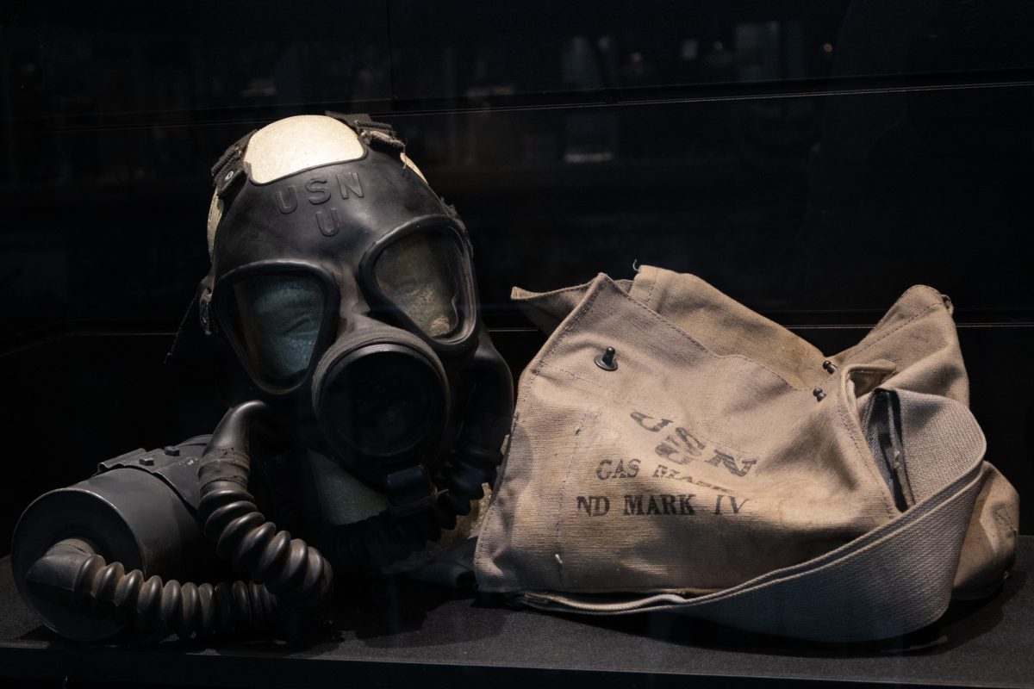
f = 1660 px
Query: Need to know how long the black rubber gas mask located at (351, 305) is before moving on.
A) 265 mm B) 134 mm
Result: A
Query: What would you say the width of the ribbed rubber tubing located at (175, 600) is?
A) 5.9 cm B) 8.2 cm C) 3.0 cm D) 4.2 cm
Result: C
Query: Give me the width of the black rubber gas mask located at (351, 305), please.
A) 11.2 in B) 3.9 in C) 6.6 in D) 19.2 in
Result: C
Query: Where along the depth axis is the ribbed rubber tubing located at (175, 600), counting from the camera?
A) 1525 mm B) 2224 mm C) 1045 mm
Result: C
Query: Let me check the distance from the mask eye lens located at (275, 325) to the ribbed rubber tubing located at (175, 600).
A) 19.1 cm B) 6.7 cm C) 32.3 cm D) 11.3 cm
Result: A
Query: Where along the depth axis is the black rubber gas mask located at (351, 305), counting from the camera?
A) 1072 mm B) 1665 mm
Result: A
